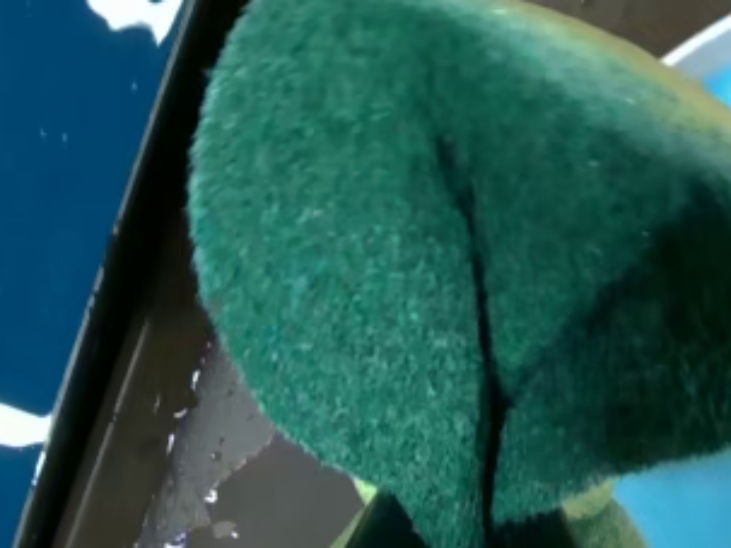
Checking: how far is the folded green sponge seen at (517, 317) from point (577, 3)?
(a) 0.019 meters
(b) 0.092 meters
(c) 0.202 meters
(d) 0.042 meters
(b)
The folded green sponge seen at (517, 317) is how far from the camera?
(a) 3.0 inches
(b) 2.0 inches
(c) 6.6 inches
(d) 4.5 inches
(a)
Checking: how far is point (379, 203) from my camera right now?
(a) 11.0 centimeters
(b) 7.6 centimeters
(b)
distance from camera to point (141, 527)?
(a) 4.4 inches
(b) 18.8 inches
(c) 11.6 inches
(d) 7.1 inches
(d)
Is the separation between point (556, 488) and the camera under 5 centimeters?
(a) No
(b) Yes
(a)
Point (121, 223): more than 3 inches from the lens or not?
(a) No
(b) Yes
(b)
